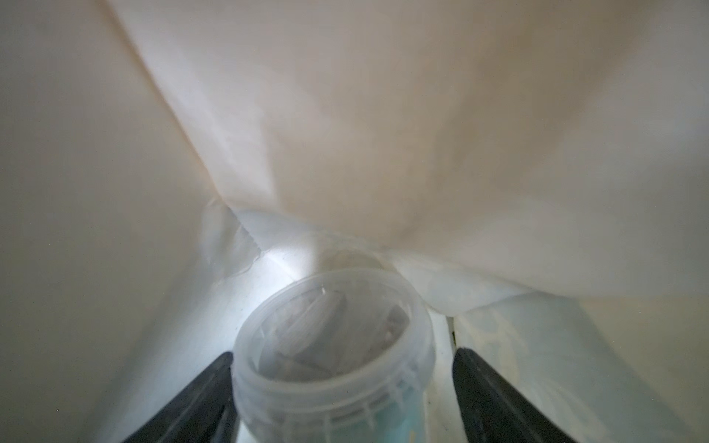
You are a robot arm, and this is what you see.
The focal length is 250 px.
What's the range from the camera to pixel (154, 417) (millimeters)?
63 millimeters
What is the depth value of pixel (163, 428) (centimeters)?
6.0 centimeters
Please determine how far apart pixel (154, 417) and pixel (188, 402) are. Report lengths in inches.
0.3 inches
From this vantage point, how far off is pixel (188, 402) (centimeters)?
6.7 centimeters
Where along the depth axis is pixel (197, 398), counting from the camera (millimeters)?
69 millimeters
